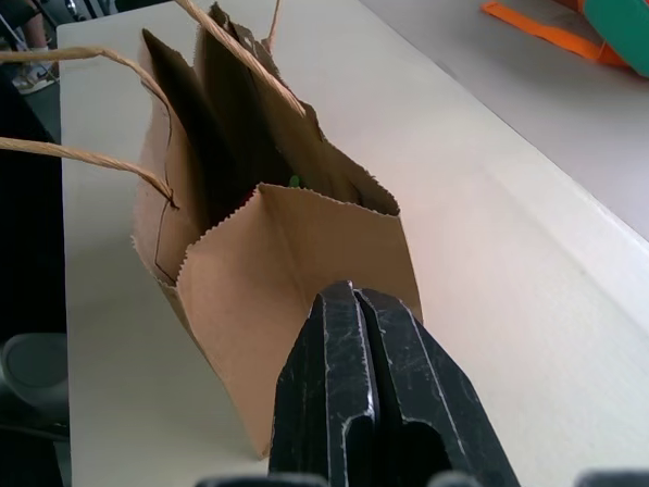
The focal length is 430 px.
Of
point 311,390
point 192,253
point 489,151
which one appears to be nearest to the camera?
point 311,390

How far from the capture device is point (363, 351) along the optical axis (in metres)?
0.066

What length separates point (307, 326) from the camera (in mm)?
72

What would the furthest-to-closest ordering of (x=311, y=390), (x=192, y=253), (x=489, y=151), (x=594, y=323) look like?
(x=489, y=151) > (x=594, y=323) > (x=192, y=253) > (x=311, y=390)

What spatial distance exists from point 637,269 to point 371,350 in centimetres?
26.8

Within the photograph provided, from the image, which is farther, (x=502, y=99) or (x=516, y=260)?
(x=502, y=99)

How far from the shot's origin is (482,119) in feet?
1.227

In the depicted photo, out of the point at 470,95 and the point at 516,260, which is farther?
the point at 470,95

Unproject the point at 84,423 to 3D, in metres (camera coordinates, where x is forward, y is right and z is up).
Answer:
(0.220, -0.126, -0.094)

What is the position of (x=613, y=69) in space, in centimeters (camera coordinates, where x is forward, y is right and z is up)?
(40.6, 27.3, 16.5)

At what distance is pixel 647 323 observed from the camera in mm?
239

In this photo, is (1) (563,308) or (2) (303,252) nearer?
(2) (303,252)

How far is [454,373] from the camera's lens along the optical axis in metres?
0.064

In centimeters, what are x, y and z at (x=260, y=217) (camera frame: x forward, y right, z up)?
(16.2, -2.4, 1.0)

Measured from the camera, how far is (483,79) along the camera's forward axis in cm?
41.7

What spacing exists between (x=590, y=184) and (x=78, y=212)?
0.387 meters

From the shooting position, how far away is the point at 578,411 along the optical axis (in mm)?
213

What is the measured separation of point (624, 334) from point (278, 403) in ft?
0.811

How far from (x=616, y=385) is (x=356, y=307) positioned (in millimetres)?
213

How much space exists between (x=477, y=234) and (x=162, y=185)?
21.9 cm

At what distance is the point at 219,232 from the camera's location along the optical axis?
151 mm

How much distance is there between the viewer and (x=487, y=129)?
1.190ft
